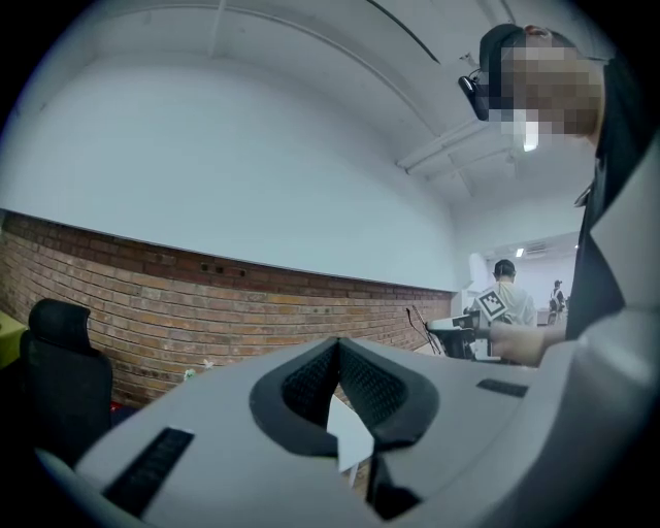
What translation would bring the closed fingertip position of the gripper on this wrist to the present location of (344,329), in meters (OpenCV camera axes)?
(0.084, 0.423, 0.945)

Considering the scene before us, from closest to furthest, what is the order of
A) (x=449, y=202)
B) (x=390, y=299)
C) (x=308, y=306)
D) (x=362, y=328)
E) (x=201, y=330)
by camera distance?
(x=201, y=330), (x=308, y=306), (x=362, y=328), (x=390, y=299), (x=449, y=202)

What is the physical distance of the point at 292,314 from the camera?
875mm

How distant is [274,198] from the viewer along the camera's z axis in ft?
2.493

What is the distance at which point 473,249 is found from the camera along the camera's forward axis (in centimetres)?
220.4

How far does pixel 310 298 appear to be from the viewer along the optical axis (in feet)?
3.126

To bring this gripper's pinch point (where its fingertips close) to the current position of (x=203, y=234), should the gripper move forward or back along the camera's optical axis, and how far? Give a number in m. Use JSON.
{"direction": "forward", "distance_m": 0.450}

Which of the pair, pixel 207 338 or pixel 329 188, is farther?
pixel 329 188

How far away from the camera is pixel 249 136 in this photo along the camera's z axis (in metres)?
0.702

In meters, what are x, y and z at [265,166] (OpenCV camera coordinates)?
(-0.369, -0.536, 0.746)

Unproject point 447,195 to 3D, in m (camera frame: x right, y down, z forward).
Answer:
(2.133, -1.253, 2.370)

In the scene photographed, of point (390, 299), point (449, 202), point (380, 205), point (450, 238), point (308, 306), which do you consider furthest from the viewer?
point (449, 202)

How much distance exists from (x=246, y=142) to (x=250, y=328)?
1041mm

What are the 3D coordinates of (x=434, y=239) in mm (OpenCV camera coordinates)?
(1344, -303, 1813)

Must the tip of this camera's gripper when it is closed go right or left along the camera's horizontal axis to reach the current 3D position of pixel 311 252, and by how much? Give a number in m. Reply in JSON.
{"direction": "left", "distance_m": 0.117}

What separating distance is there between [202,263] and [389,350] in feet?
2.927

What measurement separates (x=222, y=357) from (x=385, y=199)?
1.625 m

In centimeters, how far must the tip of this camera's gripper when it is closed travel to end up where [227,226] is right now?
73.8

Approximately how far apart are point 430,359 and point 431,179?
280.9 cm

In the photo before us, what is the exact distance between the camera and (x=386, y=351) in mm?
85

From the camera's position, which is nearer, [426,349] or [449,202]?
[426,349]

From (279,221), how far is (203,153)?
1.848ft

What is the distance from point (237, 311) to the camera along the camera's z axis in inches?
28.23

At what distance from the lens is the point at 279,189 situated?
2.563 ft

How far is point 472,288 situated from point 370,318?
268.1 cm

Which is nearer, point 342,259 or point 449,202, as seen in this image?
point 342,259

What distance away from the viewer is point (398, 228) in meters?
1.344
